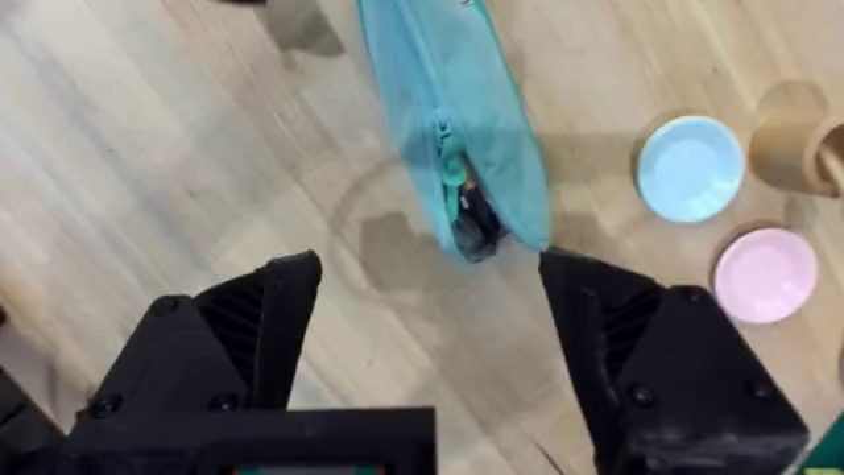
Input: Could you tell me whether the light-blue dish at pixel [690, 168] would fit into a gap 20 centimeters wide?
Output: Yes
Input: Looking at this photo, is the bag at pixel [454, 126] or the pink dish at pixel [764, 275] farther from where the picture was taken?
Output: The pink dish
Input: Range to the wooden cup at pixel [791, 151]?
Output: Around 33.2 centimeters
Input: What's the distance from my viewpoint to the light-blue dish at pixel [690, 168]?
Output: Around 36.9 centimeters
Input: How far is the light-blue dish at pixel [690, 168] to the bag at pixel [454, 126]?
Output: Around 20.4 centimeters
